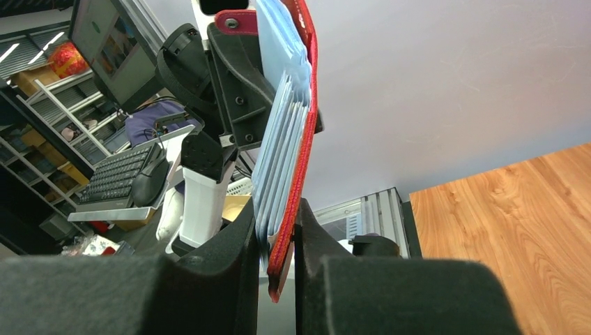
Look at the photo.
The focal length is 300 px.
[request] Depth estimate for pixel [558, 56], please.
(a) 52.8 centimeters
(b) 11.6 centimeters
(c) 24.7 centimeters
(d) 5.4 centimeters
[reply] a
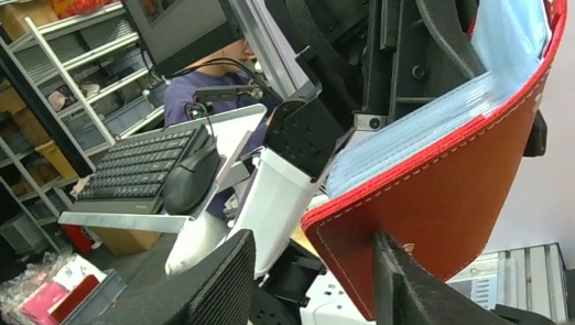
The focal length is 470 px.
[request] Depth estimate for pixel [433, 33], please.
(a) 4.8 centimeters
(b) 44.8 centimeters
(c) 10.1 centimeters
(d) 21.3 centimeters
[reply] d
